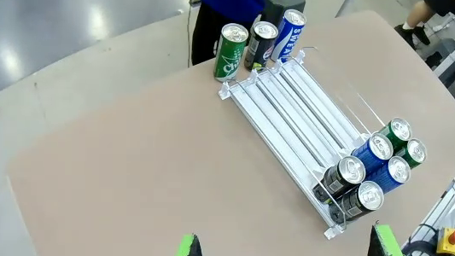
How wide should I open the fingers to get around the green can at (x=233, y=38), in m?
I'd put it at 0.051 m.
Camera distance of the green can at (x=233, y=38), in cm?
I'd estimate 56.0 cm.
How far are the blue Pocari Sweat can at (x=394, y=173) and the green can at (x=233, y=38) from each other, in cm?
The distance is about 38.7 cm.
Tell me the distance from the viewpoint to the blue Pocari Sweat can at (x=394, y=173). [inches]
It's about 20.1 in away.
